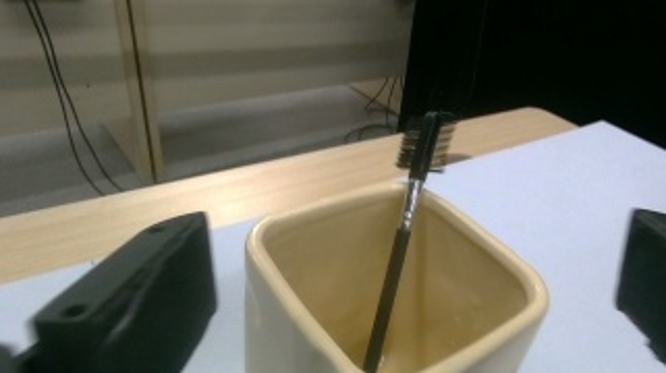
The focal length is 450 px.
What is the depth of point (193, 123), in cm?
151.2
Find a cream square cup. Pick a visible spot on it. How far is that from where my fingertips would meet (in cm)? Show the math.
Where the fingertips would meet: at (410, 230), depth ~ 11.4 cm
Cream square cup: at (474, 297), depth ~ 17.4 cm
Ahead = object depth - fingertip depth = 17.4 - 11.4 = 6.0 cm
Right of the fingertips ~ 3.0 cm
Down from the fingertips ~ 3.0 cm
Total distance = sqrt(ahead**2 + right**2 + down**2) = sqrt(6.0**2 + 3.0**2 + 3.0**2) = 7.3 cm
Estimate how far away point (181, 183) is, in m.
0.383
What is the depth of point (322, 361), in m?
0.113
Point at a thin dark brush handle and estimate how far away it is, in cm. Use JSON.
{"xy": [403, 235], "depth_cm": 17.7}
